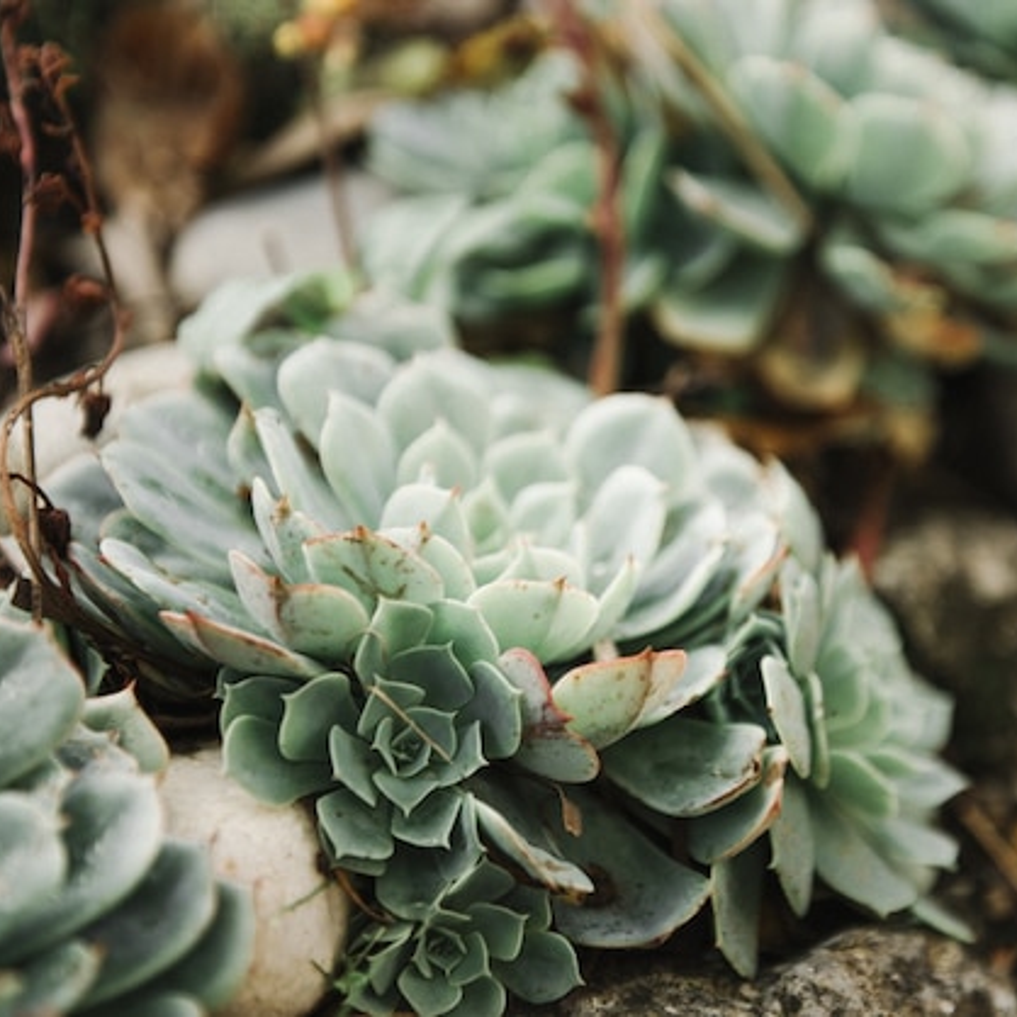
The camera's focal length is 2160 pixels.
Between the thin brown stem @ (x=332, y=164) and the echeveria rosette @ (x=808, y=762), the one that lies farther from the camera is the thin brown stem.
From where the picture was taken, the thick fleshy leaf @ (x=93, y=855) is about 348 mm away.
The front-to-back separation from pixel (x=349, y=444) back to pixel (x=923, y=173) is 77 mm.
